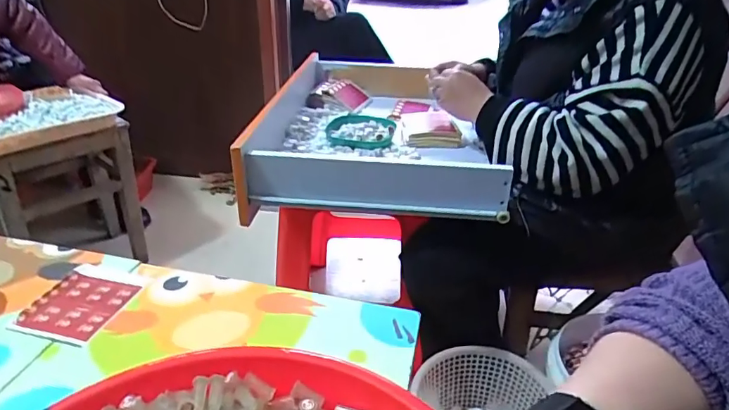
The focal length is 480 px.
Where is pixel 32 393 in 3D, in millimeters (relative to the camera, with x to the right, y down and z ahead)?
(-252, 143, 367)

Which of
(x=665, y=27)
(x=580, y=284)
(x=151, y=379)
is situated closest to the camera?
(x=151, y=379)

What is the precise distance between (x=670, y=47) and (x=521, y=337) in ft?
2.000

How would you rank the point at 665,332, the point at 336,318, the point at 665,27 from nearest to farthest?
the point at 665,332 → the point at 336,318 → the point at 665,27

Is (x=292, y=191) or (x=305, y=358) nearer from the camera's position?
(x=305, y=358)

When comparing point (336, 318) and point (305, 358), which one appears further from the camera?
point (336, 318)

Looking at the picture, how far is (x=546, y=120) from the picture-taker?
0.694 meters

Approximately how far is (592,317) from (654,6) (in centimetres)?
50.2

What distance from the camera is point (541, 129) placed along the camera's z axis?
2.288 feet

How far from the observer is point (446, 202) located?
0.710m

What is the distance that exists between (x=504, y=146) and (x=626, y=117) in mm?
162

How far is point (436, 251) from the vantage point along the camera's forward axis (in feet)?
2.520

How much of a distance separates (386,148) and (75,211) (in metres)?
1.125

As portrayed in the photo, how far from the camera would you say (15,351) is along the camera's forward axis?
40.7 cm

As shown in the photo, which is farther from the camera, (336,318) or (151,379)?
(336,318)

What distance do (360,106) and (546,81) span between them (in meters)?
0.462

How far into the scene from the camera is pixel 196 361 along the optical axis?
13.67 inches

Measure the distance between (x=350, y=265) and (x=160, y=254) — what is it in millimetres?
825

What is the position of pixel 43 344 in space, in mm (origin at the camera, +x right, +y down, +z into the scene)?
(-273, 119, 411)

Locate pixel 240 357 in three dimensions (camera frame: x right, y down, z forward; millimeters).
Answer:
(-90, 110, 351)

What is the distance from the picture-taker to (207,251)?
1.355 meters

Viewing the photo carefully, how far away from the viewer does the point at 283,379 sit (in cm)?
34.9

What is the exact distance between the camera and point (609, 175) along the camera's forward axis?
0.701 metres
